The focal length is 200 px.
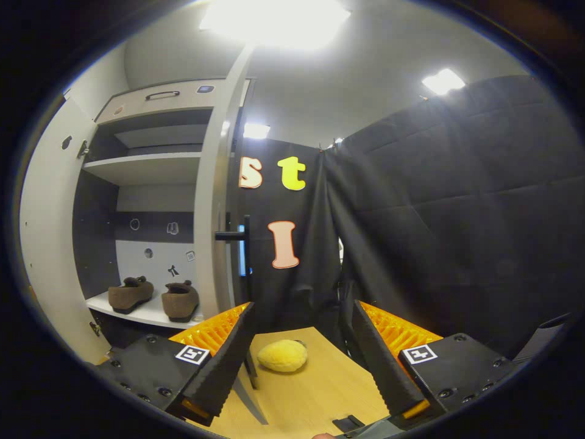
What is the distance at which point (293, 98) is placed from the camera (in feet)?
4.288

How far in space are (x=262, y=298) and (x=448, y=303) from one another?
3.143ft

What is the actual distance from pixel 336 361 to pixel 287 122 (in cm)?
170.9

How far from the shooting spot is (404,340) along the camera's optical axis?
73 millimetres

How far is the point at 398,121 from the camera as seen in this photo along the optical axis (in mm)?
767

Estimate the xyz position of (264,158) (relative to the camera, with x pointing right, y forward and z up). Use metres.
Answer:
(-0.192, 1.230, 0.456)

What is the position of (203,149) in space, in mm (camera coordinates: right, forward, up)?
(-80, 151, 70)

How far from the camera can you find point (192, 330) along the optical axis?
0.289 ft

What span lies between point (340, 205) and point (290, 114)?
910mm

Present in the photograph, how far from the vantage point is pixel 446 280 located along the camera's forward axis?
51.8 centimetres

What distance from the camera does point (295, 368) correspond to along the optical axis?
0.473 m

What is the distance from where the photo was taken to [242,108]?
1.350 ft

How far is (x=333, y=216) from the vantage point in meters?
1.236

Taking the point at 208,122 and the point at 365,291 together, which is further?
the point at 365,291

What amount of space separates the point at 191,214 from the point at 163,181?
17.2 centimetres

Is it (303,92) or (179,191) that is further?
(303,92)

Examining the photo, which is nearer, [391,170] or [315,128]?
[391,170]
